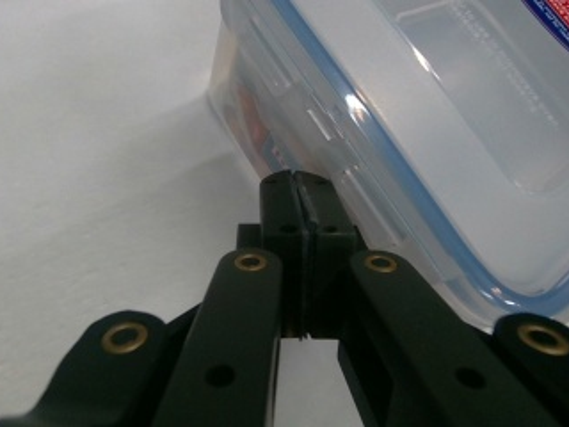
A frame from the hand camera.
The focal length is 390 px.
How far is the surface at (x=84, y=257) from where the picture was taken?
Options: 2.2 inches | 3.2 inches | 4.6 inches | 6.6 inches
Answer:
4.6 inches
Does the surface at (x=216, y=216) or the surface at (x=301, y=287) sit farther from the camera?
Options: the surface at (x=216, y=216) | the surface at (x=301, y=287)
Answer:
the surface at (x=216, y=216)
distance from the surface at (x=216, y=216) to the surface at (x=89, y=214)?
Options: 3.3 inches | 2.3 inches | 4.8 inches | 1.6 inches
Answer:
1.6 inches
